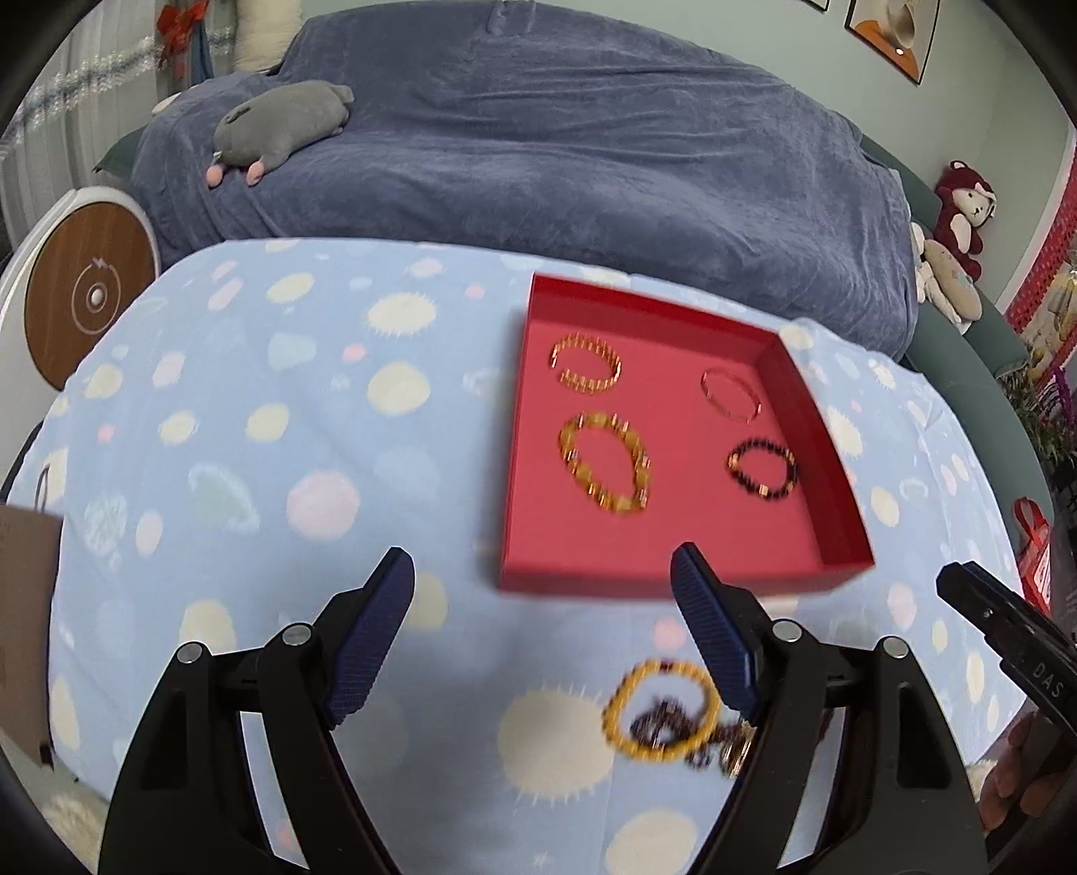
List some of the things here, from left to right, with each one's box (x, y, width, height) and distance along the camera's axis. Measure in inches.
- red box: [501, 275, 373, 323], 9.2 in
- gold bracelet: [550, 333, 71, 61], 12.2 in
- gold bracelet: [559, 412, 91, 102], 10.4 in
- gold bracelet: [602, 659, 120, 104], 6.8 in
- dark brown bead bracelet: [630, 697, 203, 80], 6.8 in

